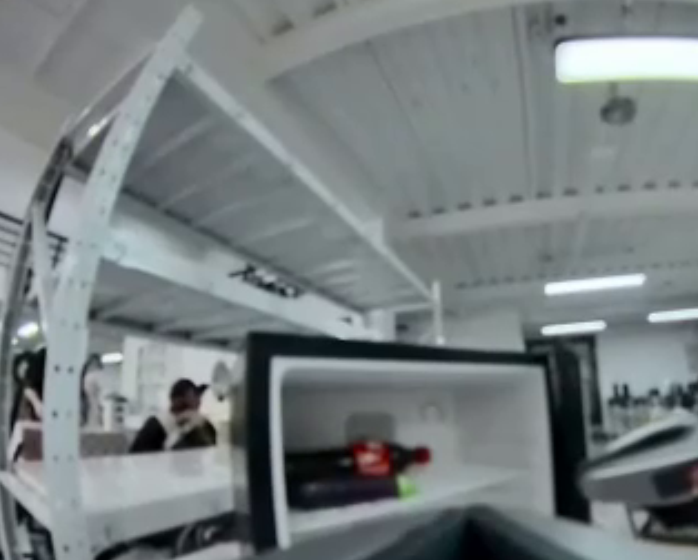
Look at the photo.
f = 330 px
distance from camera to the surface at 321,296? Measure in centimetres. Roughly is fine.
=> Somewhere near 216 cm.
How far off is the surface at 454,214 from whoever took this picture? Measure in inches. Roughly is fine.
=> About 115 in from the camera.
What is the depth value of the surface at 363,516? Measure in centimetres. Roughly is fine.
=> Maybe 30 cm.
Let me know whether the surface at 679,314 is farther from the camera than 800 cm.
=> Nope.
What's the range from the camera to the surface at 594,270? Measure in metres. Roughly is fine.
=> I'd say 3.56 m.
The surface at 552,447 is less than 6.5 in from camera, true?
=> Nope.
